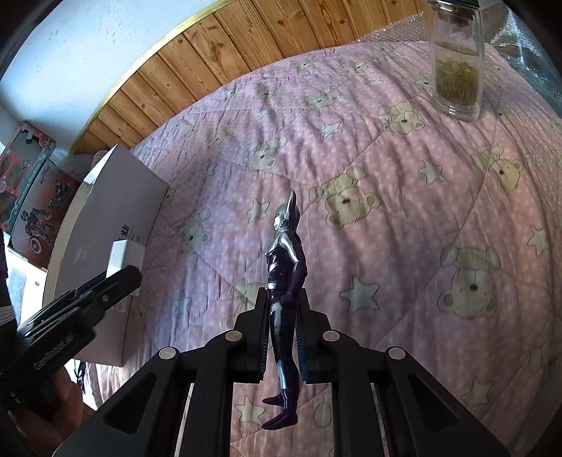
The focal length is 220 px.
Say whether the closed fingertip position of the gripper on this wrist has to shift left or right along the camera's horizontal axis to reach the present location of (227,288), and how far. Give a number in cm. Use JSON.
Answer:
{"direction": "left", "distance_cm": 5.1}

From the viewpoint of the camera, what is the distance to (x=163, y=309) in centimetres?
21.5

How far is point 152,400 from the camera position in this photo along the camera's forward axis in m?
0.042

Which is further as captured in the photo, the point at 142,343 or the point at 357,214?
the point at 142,343

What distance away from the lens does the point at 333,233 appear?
172mm

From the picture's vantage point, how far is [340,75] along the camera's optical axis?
0.280 metres

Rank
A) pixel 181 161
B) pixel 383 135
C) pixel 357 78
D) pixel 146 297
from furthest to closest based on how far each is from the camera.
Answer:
pixel 181 161 > pixel 357 78 > pixel 146 297 > pixel 383 135

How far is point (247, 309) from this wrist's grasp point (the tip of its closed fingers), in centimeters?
6.0

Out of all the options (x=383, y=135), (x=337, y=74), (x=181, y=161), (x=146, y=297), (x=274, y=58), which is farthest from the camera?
(x=274, y=58)

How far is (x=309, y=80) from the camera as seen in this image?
0.995 ft

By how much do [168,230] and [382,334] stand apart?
0.280 m

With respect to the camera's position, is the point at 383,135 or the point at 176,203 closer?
the point at 383,135

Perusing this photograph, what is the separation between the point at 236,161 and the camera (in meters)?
0.270

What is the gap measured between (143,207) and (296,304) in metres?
0.293

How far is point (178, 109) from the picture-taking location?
1.705ft

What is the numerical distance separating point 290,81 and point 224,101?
16.2 cm

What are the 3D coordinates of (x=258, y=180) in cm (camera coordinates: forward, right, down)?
(23.6, -2.5, -6.4)

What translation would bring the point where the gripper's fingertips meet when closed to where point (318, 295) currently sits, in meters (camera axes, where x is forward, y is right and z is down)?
(0.027, 0.027, 0.006)

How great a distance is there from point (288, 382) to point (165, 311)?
0.179 metres

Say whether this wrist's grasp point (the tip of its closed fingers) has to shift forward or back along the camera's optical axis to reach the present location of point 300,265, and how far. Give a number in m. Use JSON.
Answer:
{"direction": "back", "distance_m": 0.025}

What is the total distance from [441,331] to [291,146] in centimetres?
23.7

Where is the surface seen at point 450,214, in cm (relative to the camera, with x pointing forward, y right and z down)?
(13.4, 13.6, -1.9)

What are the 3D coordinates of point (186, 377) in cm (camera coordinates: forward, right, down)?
(6.4, -3.6, 5.3)

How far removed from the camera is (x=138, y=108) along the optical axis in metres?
0.485

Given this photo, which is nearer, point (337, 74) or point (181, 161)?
point (337, 74)

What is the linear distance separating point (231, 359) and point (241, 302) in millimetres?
111

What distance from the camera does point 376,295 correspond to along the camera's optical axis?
0.454ft
